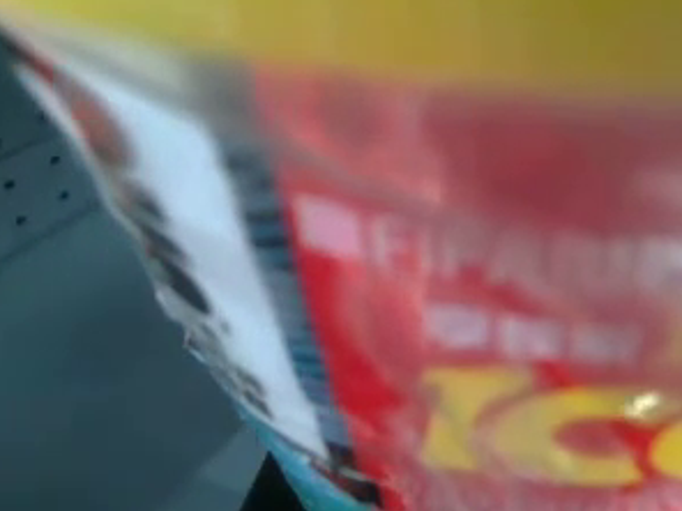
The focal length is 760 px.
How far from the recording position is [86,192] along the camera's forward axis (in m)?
0.408

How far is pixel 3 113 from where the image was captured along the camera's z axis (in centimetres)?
34.8

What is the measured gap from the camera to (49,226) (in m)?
0.397

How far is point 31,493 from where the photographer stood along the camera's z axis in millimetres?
316

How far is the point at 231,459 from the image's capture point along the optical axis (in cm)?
33.4

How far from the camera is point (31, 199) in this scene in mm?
381

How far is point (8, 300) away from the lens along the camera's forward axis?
0.375 m

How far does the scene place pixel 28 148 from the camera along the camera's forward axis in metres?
0.367

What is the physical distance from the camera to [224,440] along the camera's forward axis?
0.340 metres

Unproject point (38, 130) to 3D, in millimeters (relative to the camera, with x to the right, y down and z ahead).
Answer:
(-137, -57, 368)
